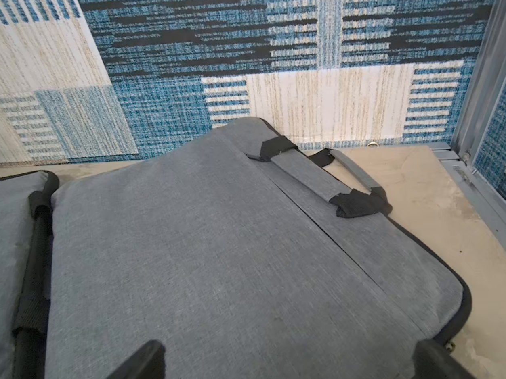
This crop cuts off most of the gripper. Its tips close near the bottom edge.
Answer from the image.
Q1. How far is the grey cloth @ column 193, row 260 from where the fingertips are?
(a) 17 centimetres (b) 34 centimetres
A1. (a) 17 centimetres

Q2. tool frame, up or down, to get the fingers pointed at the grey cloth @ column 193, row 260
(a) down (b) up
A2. (a) down

